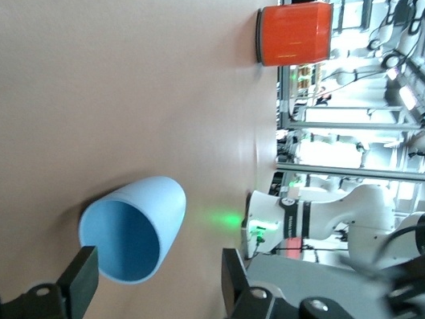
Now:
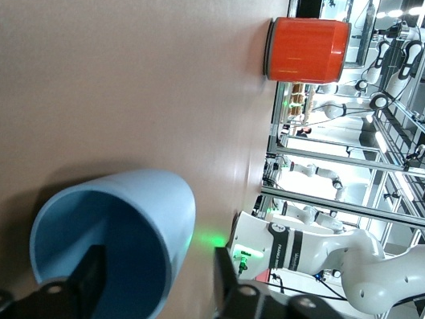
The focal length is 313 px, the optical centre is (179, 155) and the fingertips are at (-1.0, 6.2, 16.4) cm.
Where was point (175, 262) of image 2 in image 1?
[166, 247]
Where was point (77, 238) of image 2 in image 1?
[108, 231]
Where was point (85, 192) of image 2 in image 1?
[107, 202]
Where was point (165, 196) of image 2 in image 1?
[158, 199]
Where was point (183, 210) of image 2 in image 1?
[173, 207]
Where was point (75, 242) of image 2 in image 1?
[107, 234]
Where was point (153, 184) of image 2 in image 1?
[149, 190]
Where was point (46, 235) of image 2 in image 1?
[90, 231]
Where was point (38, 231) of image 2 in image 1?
[83, 230]
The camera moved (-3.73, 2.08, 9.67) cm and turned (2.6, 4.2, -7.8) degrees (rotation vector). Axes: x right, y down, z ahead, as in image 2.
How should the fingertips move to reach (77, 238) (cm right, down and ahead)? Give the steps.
Same point in image 1: (108, 231)
Lens distortion: small
With the camera's turn undone = (108, 231) rotated by (-2.6, -4.2, 7.8) degrees = (71, 236)
Disparity in x = 71 - 77 = -6 px, too small to triangulate
Estimated depth ≈ 18.9 cm
Right of the camera = (x - centre x) × depth / focal length = (77 - 179) × 18.9 / 313 = -6.2 cm
Down from the camera = (y - centre y) × depth / focal length = (238 - 155) × 18.9 / 313 = 5.0 cm
Offset = (right, down, depth) - fingertips = (-6.2, 5.0, 18.9) - (-1.0, 6.2, 16.4) = (-5.2, -1.2, 2.5) cm
Would closing now pinch that exact spot? no
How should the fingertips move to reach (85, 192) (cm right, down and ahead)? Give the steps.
Same point in image 1: (107, 202)
Lens distortion: small, but there's too little parallax to triangulate reliably
Estimated depth ≈ 18.5 cm
Right of the camera = (x - centre x) × depth / focal length = (85 - 179) × 18.5 / 313 = -5.6 cm
Down from the camera = (y - centre y) × depth / focal length = (192 - 155) × 18.5 / 313 = 2.2 cm
Offset = (right, down, depth) - fingertips = (-5.6, 2.2, 18.5) - (-1.0, 6.2, 16.4) = (-4.6, -4.0, 2.1) cm
Would closing now pinch that exact spot? no
